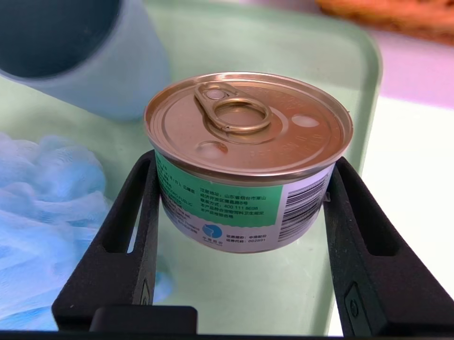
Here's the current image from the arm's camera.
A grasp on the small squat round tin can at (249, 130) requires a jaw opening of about 61 mm.
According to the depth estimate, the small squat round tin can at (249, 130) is 103 mm from the camera.
